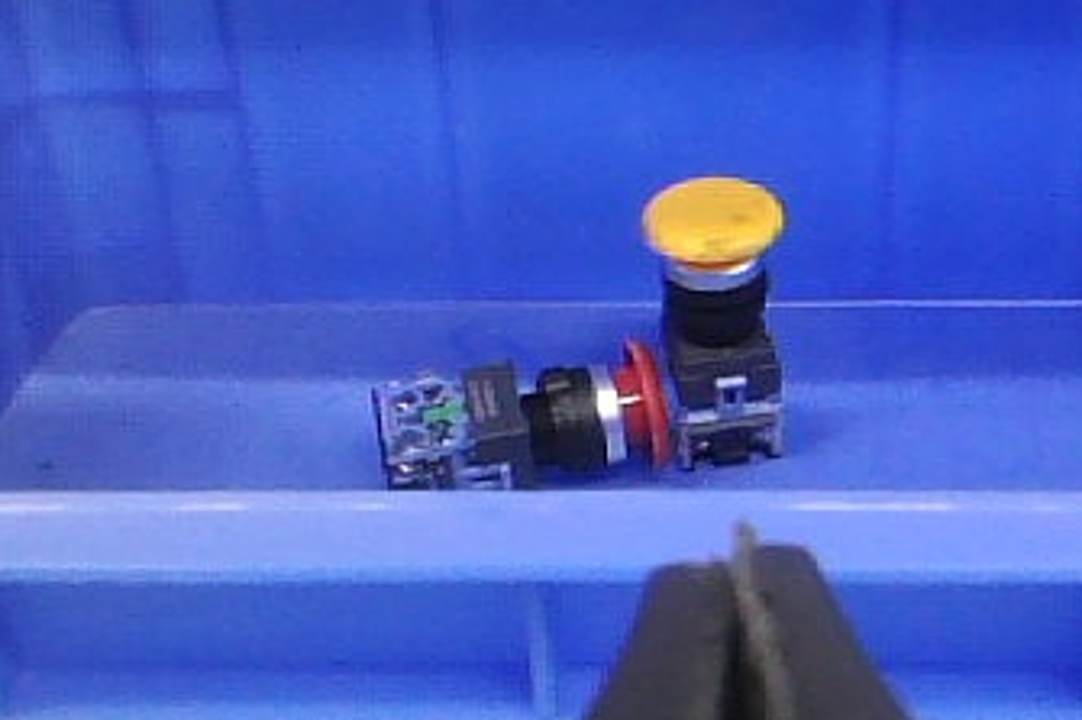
[request] With the gripper opened to 1 in, will the yellow button fit between the fingers?
[reply] no
